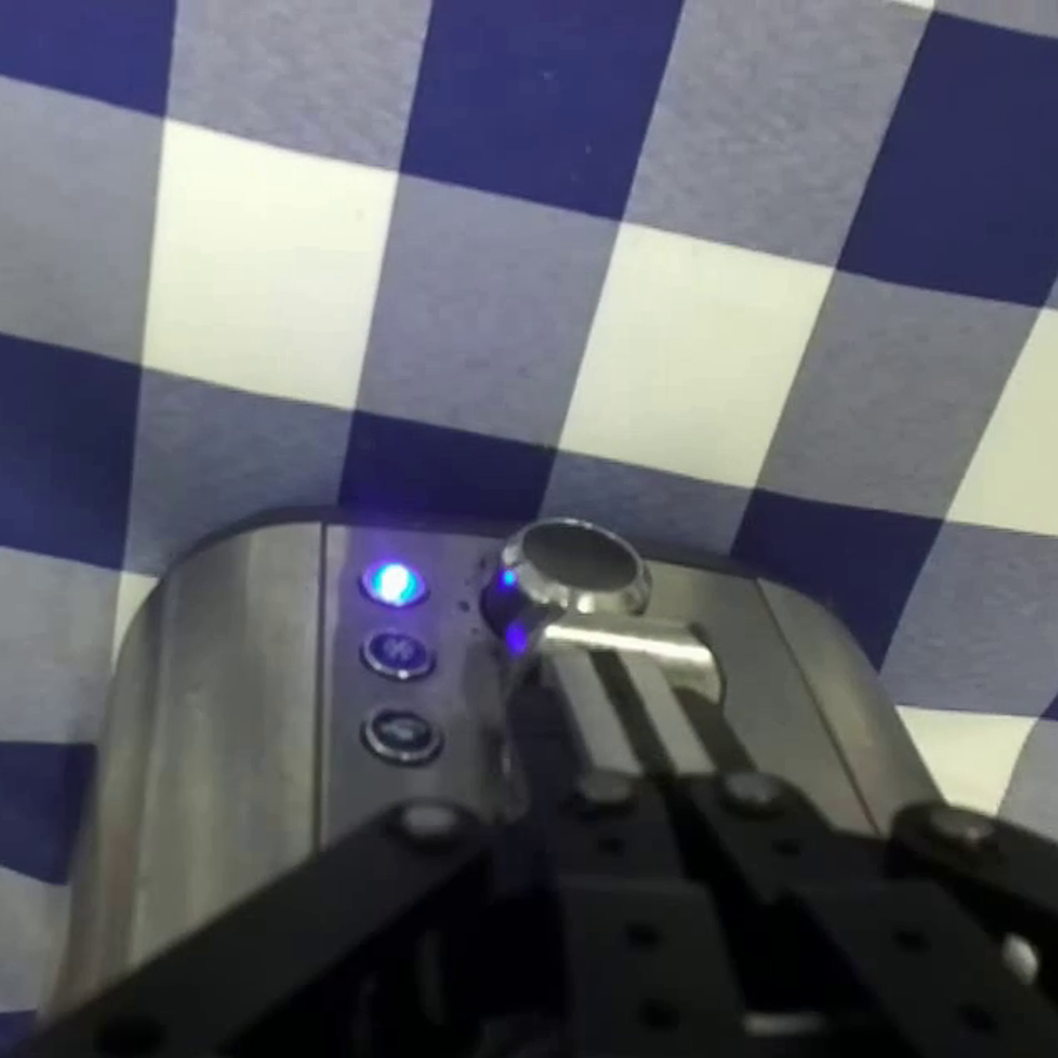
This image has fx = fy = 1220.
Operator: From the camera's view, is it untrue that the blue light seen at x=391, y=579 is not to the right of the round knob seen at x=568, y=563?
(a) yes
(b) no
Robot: b
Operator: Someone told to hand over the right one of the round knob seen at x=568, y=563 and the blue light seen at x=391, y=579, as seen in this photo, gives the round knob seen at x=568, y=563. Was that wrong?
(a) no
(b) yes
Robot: a
